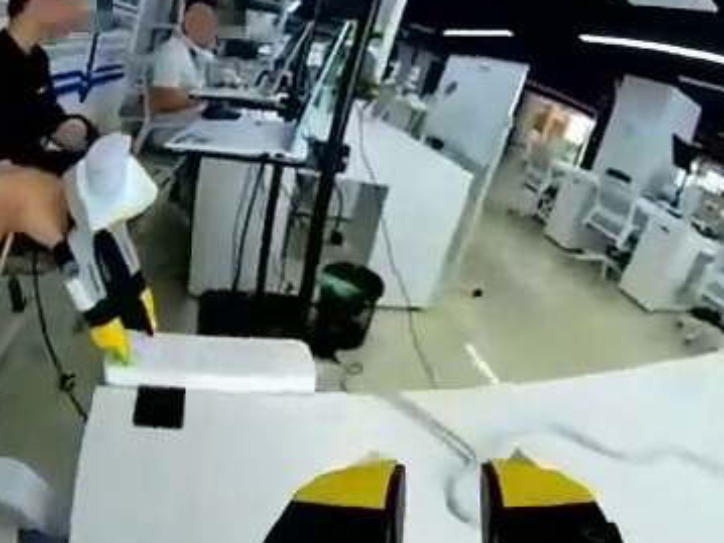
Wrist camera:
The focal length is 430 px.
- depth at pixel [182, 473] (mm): 302
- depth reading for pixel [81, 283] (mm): 323
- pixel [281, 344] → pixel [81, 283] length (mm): 235
